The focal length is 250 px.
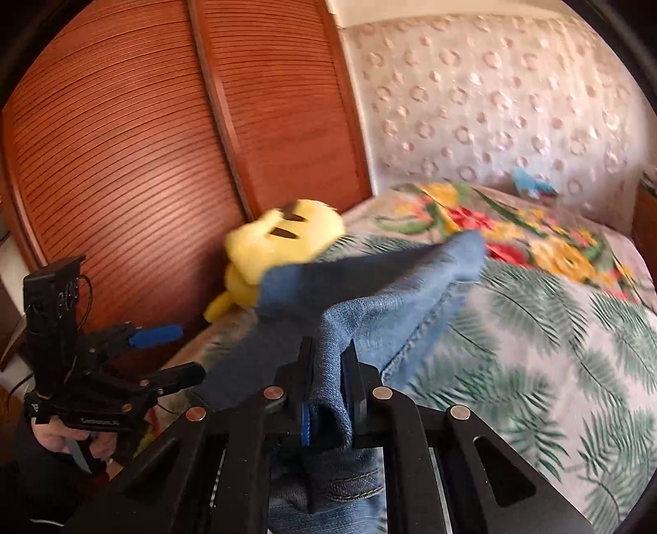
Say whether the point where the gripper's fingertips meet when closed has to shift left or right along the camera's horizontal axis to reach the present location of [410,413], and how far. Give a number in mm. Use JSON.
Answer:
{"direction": "right", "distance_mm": 24}

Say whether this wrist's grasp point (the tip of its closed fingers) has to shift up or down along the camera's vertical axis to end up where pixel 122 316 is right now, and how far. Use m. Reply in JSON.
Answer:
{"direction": "down", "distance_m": 0.067}

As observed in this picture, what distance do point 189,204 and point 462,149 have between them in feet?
6.088

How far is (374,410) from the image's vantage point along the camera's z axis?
0.241 feet

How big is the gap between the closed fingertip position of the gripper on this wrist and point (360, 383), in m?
0.048

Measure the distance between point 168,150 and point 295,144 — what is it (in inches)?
18.12

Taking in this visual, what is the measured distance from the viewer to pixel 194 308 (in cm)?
71.9

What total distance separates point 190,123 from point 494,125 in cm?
185.7

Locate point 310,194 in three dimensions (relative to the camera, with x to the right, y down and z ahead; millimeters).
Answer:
(-63, -333, 950)

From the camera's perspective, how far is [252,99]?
0.638 metres

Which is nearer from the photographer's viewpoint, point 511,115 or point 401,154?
point 511,115

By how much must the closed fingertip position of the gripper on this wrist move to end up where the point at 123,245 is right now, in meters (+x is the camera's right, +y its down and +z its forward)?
(-0.534, -0.126, 0.373)

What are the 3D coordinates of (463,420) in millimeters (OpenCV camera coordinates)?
(42, 43, 61)

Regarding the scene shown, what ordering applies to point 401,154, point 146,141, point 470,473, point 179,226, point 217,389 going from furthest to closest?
1. point 401,154
2. point 179,226
3. point 146,141
4. point 217,389
5. point 470,473

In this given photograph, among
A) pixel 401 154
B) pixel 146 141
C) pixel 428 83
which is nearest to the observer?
pixel 146 141

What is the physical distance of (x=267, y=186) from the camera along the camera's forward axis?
788 mm

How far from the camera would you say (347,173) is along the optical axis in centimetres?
110.1

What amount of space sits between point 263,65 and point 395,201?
0.858 metres

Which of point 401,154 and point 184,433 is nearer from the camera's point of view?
point 184,433

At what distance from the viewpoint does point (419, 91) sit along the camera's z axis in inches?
56.52

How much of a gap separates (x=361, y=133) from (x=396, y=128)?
36.00 inches

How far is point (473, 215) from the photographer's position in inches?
39.78

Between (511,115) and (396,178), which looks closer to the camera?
(511,115)

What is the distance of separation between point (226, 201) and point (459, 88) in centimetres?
176.5

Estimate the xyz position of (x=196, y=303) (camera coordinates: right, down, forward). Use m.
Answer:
(-0.409, 0.075, 0.720)

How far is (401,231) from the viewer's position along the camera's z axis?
92.7 cm

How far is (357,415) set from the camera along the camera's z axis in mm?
70
